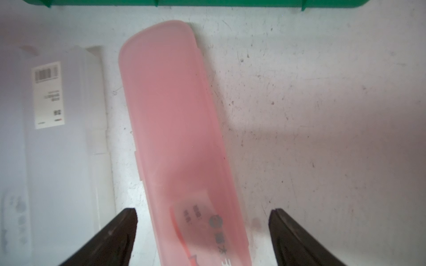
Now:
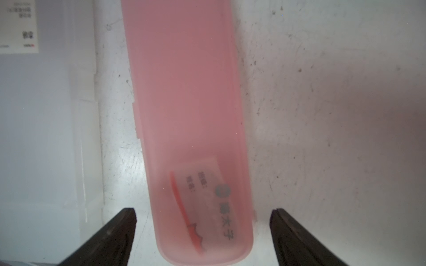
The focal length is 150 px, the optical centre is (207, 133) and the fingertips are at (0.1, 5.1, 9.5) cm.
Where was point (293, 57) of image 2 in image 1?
[265, 93]
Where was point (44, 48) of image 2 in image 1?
[68, 119]
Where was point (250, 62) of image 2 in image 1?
[228, 102]
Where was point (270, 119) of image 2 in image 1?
[254, 149]
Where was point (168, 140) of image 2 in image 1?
[166, 178]
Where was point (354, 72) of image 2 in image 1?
[322, 97]
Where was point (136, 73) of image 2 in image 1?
[136, 128]
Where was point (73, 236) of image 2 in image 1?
out of view
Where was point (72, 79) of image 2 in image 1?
[88, 139]
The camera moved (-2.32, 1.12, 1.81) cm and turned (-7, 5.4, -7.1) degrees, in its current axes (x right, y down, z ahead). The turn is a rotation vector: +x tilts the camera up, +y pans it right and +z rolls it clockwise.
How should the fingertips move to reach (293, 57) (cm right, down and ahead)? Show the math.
Same point in image 1: (265, 93)
Lens distortion: small
Without the rotation = (265, 93) rotated by (7, -5.4, 7.1) degrees = (257, 81)
Parallax in x = 257 - 293 = -36 px
Pixels from centre = 257 - 207 = 50 px
Depth = (focal length · move right - pixels from centre · move ahead) / parallax = (150 · (-2.32) - 50 · 1.81) / (-36) = (-348 - 90.5) / (-36) = -438.5 / (-36) = 12.2 cm
Right of the camera ≈ 7.1 cm
Down from the camera ≈ -5.7 cm
From the fingertips = (right, down, depth) - fingertips = (7.1, -5.7, 12.2) - (0.1, 5.1, 9.5) = (7.0, -10.8, 2.7) cm
Between the fingers? no
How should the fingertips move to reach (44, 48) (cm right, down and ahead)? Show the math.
Same point in image 1: (68, 119)
Lens distortion: small, but non-square pixels can throw off triangulation
Estimated depth ≈ 10.4 cm
Right of the camera ≈ -11.4 cm
Down from the camera ≈ -5.5 cm
From the fingertips = (right, down, depth) - fingertips = (-11.4, -5.5, 10.4) - (0.1, 5.1, 9.5) = (-11.5, -10.6, 0.9) cm
Between the fingers? no
